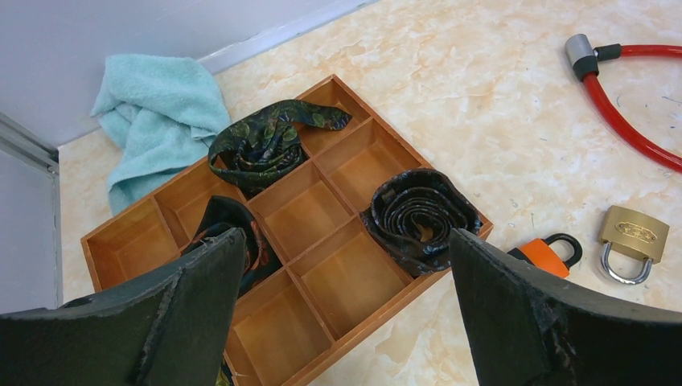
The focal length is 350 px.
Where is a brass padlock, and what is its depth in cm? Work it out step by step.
Location: (633, 235)
Opposite edges: (618, 281), (641, 213)
Size in pixels = sqrt((641 - 618)^2 + (281 - 213)^2) = 72 px
Physical size ≈ 6.8 cm
Distance = focal length * physical size / size in pixels = 350 * 6.8 / 72 = 33.1 cm
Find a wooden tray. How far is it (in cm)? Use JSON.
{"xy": [339, 289], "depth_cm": 35.2}
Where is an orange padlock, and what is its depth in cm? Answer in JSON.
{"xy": [536, 253], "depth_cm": 32.1}
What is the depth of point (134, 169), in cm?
40.9
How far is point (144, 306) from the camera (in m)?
0.076
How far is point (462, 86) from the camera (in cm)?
44.9
